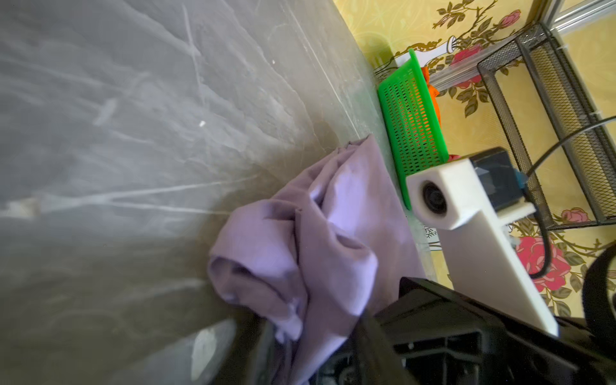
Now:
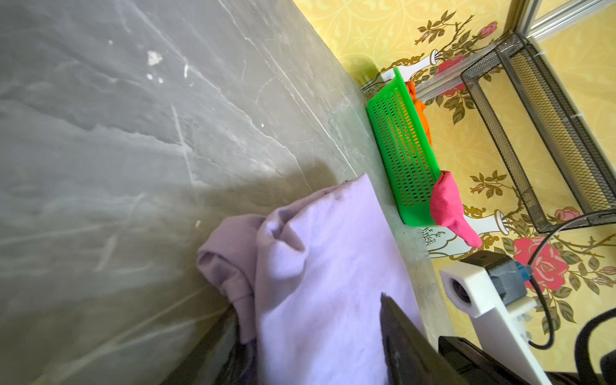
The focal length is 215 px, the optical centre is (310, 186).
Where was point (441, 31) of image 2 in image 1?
[461, 15]
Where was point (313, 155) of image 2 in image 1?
[322, 110]
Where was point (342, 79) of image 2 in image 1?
[355, 54]
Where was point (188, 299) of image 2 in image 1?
[187, 189]
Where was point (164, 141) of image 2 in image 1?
[173, 34]
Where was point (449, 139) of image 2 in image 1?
[459, 132]
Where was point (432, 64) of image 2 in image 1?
[448, 53]
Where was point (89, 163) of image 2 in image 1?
[92, 21]
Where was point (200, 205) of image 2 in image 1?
[205, 107]
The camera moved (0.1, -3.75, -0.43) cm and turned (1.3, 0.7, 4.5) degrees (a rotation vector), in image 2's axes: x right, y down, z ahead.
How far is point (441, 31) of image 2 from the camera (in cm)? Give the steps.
Same point in image 1: (461, 15)
Lens distortion: small, but non-square pixels can throw off triangulation
Depth by eye ≈ 52.6 cm
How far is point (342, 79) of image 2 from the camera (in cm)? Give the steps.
Same point in image 1: (355, 54)
Lens distortion: small, but non-square pixels can throw off triangulation
Depth by eye ≈ 44.9 cm
